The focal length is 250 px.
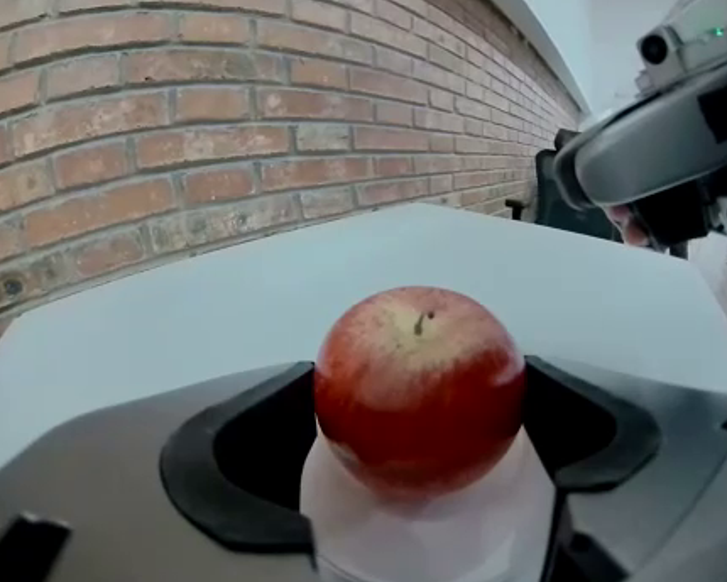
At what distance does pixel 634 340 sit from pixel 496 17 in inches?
42.78

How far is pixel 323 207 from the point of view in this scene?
46.0 cm

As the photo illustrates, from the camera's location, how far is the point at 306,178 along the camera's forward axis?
42.0cm

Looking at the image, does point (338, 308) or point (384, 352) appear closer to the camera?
point (384, 352)

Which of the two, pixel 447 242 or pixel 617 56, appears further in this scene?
pixel 617 56

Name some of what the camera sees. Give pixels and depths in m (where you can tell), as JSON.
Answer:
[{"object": "small white plate", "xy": [426, 547]}, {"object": "red apple", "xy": [418, 384], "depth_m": 0.078}, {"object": "brick wall", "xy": [137, 104]}]

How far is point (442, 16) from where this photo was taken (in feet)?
1.333

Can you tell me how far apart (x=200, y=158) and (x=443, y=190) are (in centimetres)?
57.8

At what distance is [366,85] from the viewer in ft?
1.321

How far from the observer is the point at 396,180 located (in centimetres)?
53.8

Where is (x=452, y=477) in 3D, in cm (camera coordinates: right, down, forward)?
(2.8, 6.8, 7.9)

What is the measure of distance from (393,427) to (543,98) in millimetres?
1676

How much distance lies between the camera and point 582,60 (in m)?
0.883

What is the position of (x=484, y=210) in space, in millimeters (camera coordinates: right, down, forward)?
(445, -296, 843)

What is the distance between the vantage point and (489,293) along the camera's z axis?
0.220 m

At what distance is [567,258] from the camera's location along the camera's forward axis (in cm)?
25.9

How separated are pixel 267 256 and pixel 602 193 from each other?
36.0 cm
